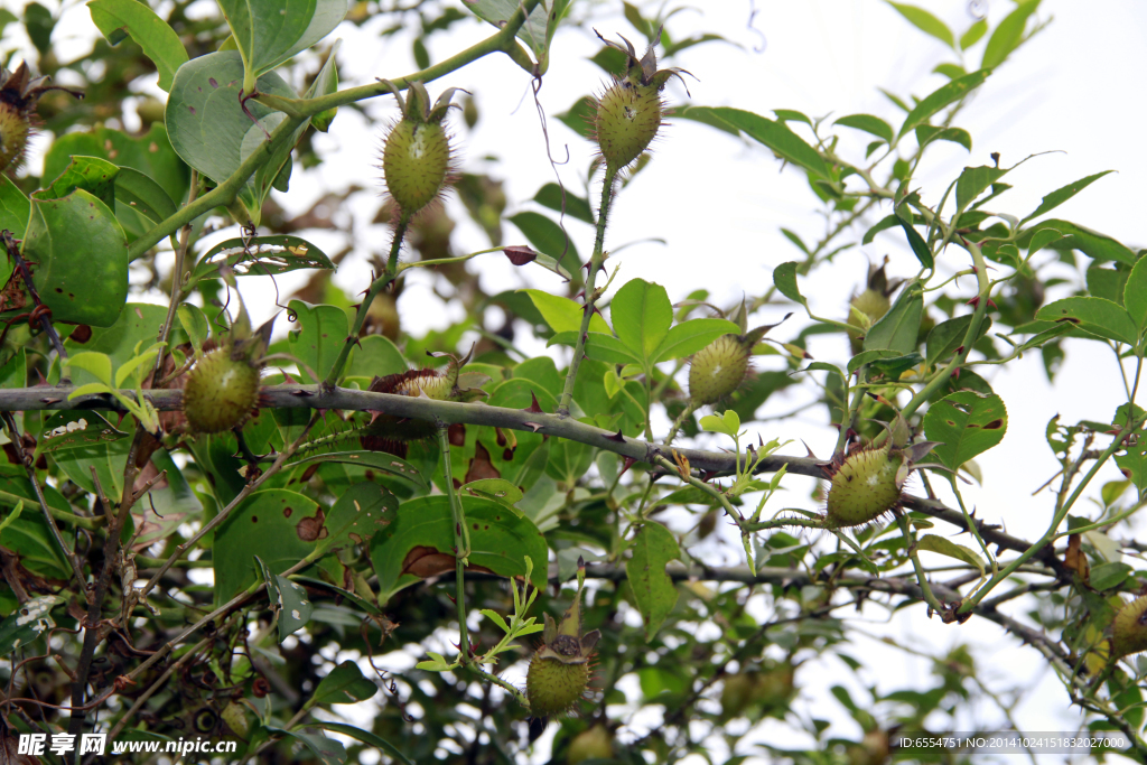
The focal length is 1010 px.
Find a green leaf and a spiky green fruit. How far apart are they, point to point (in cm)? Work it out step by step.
Green leaf: pixel (435, 542), depth ≈ 34.9 cm
Spiky green fruit: pixel (561, 662), depth ≈ 31.5 cm
Difference across the image ≈ 5.4 cm
Depth difference = 34.9 − 31.5 = 3.4 cm
Total distance = √(difference across the image² + depth difference²) = √(5.4² + 3.4²) = 6.4 cm
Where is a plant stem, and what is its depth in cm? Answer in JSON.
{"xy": [589, 289], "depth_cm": 30.5}
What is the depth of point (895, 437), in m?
0.31
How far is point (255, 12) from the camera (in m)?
0.29
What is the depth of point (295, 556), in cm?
34.1
